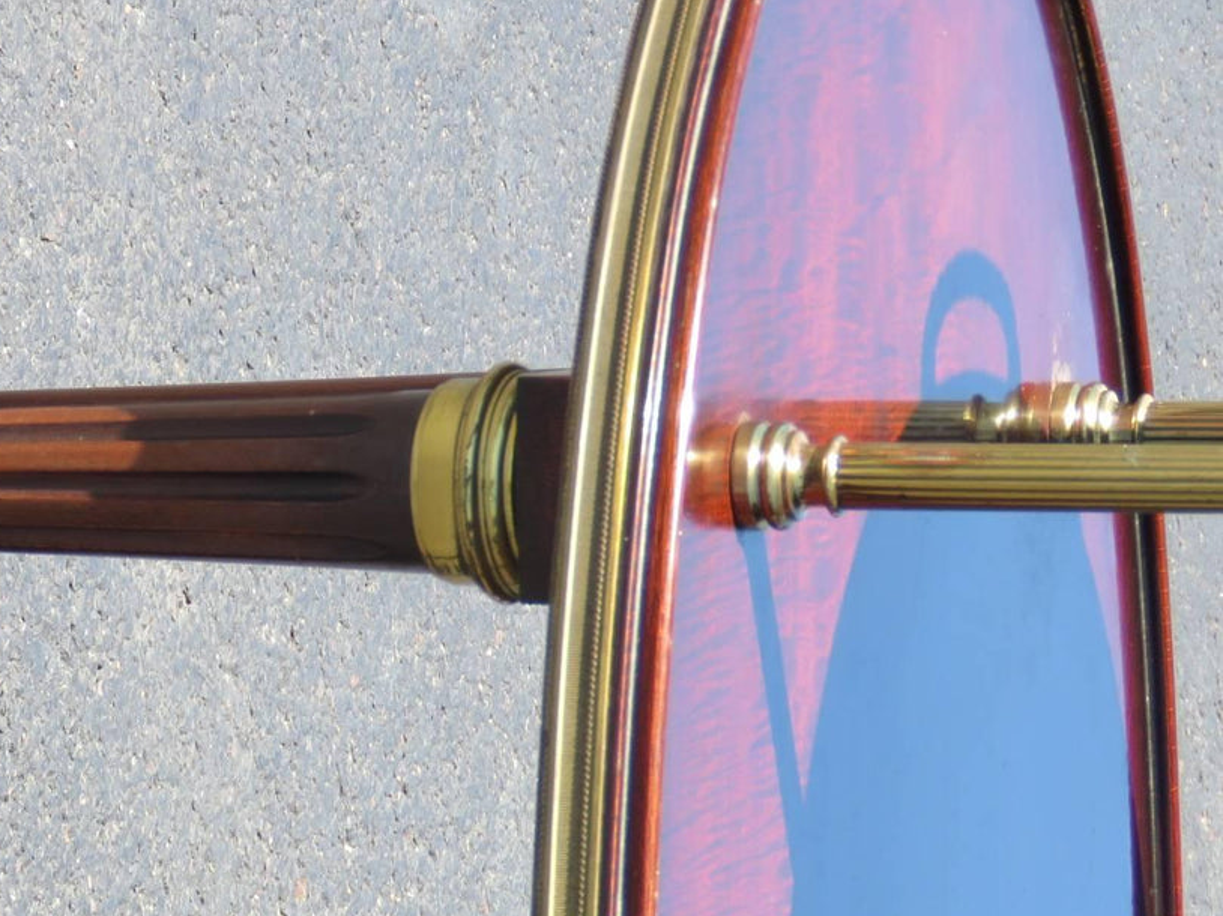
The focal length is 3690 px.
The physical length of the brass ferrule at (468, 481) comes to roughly 48 millimeters.
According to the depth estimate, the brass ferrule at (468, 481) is 870 millimeters from the camera.
